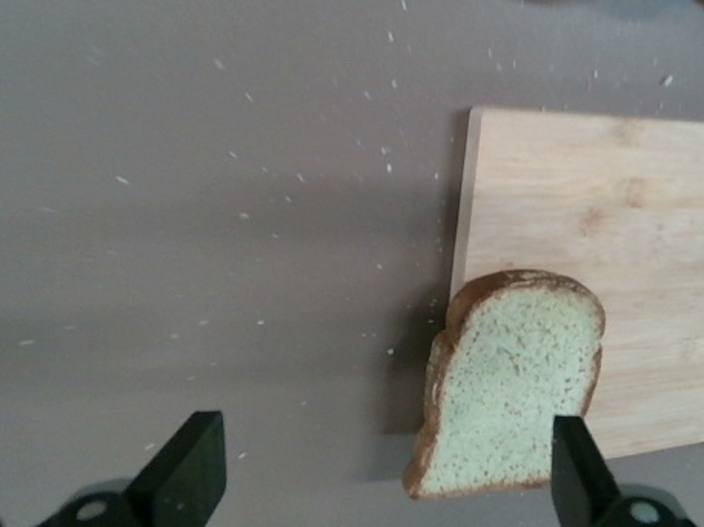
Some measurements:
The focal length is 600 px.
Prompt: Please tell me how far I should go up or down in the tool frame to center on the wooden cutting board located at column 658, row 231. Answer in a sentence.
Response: The up/down move of the end effector in its own frame that lines it up with the wooden cutting board located at column 658, row 231 is 2.5 centimetres up.

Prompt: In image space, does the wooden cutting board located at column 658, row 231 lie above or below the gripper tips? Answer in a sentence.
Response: In the shot, the wooden cutting board located at column 658, row 231 is above the gripper tips.

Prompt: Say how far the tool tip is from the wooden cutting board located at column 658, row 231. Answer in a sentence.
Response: The fingertips are 27.1 centimetres from the wooden cutting board.

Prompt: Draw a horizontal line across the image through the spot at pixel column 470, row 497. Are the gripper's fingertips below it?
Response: No.

